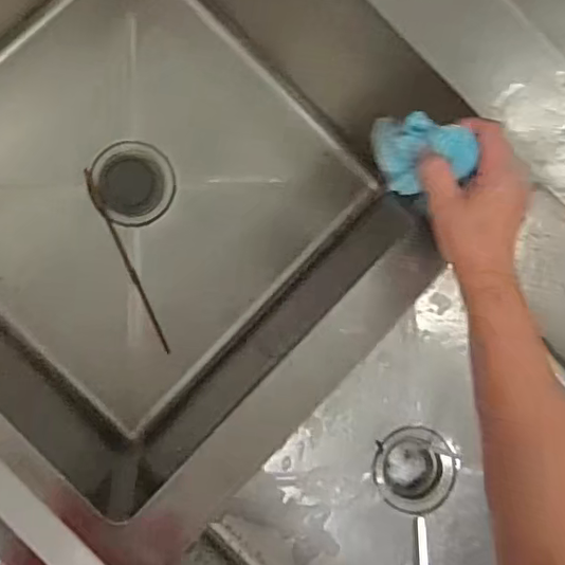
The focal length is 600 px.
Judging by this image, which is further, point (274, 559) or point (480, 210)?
point (274, 559)

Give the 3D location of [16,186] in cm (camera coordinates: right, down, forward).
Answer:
(-35.4, -12.7, 76.0)

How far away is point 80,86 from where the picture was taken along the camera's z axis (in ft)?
2.611

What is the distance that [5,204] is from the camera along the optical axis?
75.4 cm

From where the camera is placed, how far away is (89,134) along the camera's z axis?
0.801 m

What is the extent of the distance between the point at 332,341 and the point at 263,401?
0.268 ft

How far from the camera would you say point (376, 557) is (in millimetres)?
873

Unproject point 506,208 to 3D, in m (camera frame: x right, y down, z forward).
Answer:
(0.169, -0.058, 0.487)

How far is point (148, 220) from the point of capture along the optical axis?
31.63 inches

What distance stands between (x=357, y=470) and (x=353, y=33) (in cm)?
57.2

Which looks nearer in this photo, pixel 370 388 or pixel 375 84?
pixel 375 84

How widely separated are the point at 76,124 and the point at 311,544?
650mm

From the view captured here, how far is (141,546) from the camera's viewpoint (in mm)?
511

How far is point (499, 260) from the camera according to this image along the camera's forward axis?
1.573 ft

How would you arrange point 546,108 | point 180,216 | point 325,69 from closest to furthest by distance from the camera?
point 546,108
point 325,69
point 180,216

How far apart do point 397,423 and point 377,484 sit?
0.087m

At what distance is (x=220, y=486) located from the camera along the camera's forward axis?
0.532 metres

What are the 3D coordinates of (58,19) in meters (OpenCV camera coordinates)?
(-0.305, -0.357, 0.772)

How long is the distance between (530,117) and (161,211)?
1.490 ft

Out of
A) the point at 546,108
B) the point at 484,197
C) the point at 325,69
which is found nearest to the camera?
the point at 484,197

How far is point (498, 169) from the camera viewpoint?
1.618 ft

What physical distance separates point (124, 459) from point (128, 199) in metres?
0.332

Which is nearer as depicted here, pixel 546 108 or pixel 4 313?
pixel 546 108
